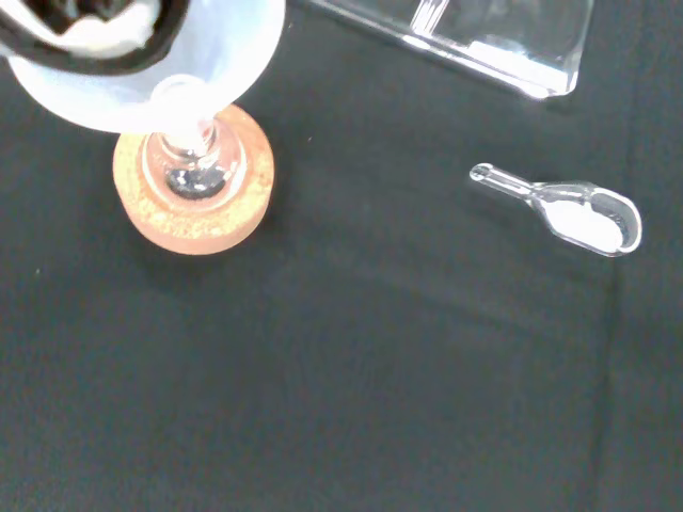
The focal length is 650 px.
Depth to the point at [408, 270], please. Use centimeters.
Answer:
37
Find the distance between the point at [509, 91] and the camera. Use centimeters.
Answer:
42
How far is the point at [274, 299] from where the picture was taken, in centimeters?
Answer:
35
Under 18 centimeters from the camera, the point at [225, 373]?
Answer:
Nope.
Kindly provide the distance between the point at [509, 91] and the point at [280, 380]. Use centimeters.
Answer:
23
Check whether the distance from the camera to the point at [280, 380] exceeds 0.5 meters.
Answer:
Nope.
